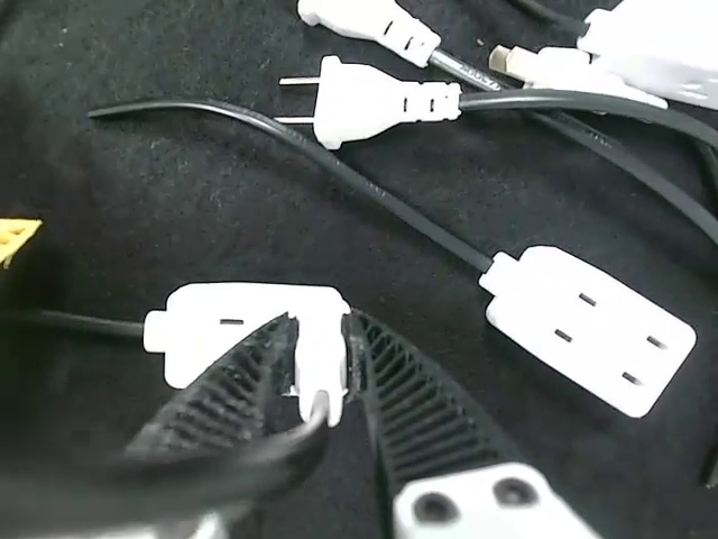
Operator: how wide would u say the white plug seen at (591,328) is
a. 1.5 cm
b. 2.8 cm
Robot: b. 2.8 cm
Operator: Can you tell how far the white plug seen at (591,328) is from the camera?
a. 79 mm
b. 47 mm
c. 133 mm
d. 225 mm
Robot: c. 133 mm
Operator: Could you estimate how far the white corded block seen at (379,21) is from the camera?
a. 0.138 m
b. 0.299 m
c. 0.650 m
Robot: a. 0.138 m
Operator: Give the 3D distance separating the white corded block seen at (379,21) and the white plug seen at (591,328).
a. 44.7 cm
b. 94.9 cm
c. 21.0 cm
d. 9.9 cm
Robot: d. 9.9 cm
